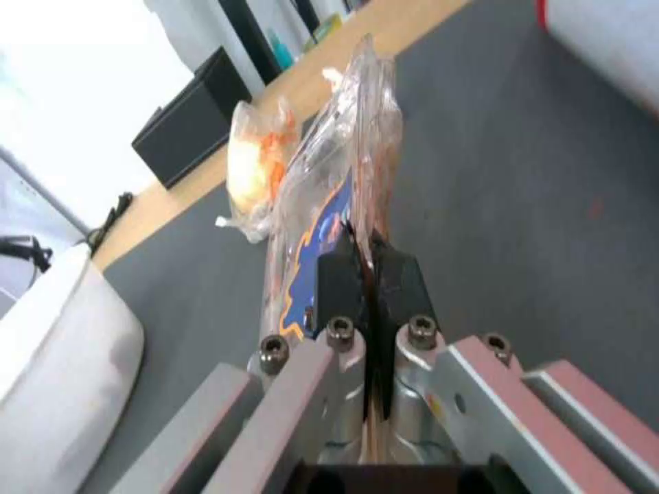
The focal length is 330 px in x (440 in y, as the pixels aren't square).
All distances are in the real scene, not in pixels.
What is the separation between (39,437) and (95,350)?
0.059 metres

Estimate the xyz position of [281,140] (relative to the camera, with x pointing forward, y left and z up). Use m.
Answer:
(0.331, 0.048, 0.079)

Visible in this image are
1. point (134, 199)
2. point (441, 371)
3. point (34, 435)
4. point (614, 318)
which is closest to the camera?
point (441, 371)

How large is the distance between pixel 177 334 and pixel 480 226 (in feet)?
0.945

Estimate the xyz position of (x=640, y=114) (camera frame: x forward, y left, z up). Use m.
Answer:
(0.186, -0.174, 0.056)

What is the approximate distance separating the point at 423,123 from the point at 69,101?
81.1cm

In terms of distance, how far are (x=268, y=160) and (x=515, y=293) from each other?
9.25 inches

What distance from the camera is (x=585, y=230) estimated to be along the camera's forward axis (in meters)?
0.171

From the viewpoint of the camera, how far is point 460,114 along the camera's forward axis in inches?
10.73

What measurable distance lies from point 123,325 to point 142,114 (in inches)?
20.84

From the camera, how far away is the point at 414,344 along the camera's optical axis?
0.092 metres

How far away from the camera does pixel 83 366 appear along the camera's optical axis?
28.5 cm

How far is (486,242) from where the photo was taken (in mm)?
199

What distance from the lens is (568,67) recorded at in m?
0.234

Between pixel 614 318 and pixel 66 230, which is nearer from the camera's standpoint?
pixel 614 318

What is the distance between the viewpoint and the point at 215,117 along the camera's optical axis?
606mm

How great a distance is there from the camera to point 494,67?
280 mm

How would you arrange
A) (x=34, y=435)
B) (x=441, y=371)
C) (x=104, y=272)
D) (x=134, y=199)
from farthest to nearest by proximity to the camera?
1. (x=134, y=199)
2. (x=104, y=272)
3. (x=34, y=435)
4. (x=441, y=371)

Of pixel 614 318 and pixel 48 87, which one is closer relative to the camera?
pixel 614 318

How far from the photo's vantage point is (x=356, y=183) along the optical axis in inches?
5.69

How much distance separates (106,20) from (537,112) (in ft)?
2.472

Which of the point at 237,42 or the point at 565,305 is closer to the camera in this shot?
the point at 565,305

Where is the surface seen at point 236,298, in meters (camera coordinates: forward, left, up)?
(0.310, 0.086, -0.036)
